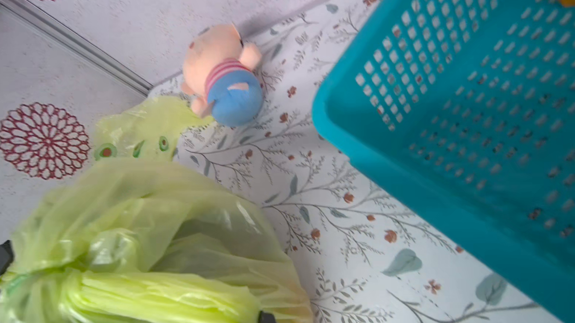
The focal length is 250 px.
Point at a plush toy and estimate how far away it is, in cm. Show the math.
Pixel: (221, 61)
Edges: (220, 24), (223, 123)
Size in pixels = sqrt((223 - 220)**2 + (123 - 24)**2) = 99 px
Real size ~ 14.9 cm
Distance = focal length * real size / size in pixels = 250 * 14.9 / 99 = 37.6 cm
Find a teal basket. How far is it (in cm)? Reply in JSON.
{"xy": [463, 102], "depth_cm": 23.1}
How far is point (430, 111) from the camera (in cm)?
24.3
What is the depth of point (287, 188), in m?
0.33
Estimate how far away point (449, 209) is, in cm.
13.0
